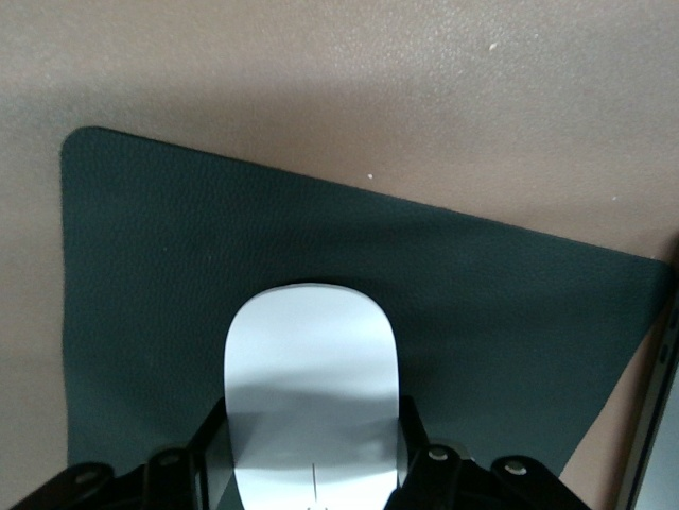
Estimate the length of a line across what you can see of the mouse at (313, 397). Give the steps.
Real span: about 5.9 cm
Endpoints: (224, 402), (398, 394)
Span in the image = sqrt((398 - 224)^2 + (402 - 394)^2) = 174 px
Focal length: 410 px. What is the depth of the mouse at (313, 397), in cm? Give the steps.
Distance = focal length * real span / span in the image = 410 * 5.9 / 174 = 13.9 cm
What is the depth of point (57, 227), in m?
0.135
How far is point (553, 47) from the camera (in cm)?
11.8
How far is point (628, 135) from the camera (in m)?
0.127
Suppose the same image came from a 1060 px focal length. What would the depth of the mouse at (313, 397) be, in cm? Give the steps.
Distance = focal length * real span / span in the image = 1060 * 5.9 / 174 = 35.9 cm
